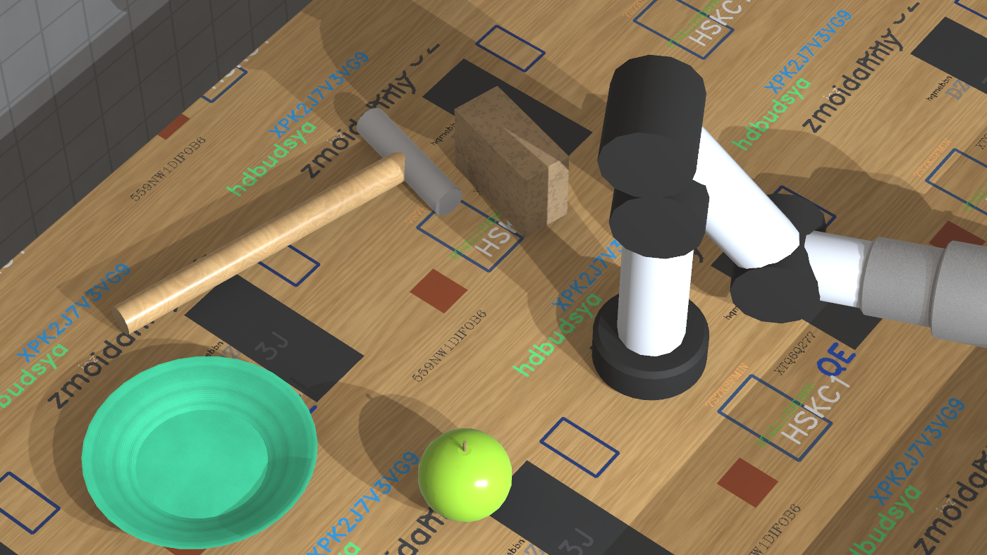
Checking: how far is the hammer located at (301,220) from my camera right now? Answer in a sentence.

From where the picture was taken, the hammer located at (301,220) is about 204 cm away.

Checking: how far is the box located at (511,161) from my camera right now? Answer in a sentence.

From where the picture was taken, the box located at (511,161) is about 202 cm away.

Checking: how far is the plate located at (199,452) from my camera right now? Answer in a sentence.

From where the picture was taken, the plate located at (199,452) is about 193 cm away.

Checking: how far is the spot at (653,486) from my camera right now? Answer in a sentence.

From where the picture was taken, the spot at (653,486) is about 191 cm away.

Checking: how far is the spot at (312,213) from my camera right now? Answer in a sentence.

From where the picture was taken, the spot at (312,213) is about 205 cm away.

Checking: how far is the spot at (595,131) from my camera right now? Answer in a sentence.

From where the picture was taken, the spot at (595,131) is about 213 cm away.

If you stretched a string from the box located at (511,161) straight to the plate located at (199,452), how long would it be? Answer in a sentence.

Measured point to point, the box located at (511,161) and the plate located at (199,452) are 33 cm apart.

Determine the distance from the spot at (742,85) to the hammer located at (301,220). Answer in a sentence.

The real-world distance between the spot at (742,85) and the hammer located at (301,220) is approximately 40 cm.

